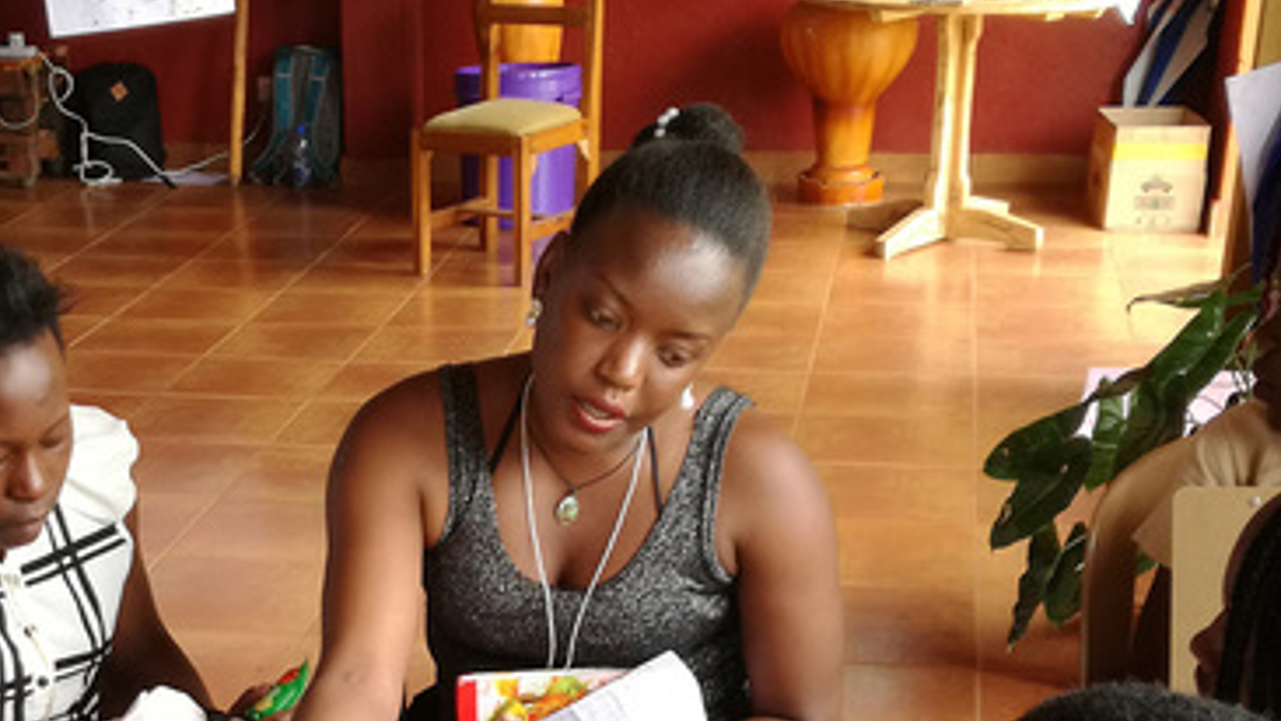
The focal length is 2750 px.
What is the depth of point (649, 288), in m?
2.32
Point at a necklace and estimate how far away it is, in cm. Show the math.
Position in the image: (540, 544)
Edge pixels: (533, 379), (572, 663)
Apparent size = √((572 - 533)² + (663 - 379)²) = 287 px
Actual size ≈ 26.2 cm
Depth = focal length · actual size / apparent size = 2750 · 26.2 / 287 = 251.0 cm
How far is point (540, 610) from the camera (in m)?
2.54
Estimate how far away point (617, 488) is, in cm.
250.1
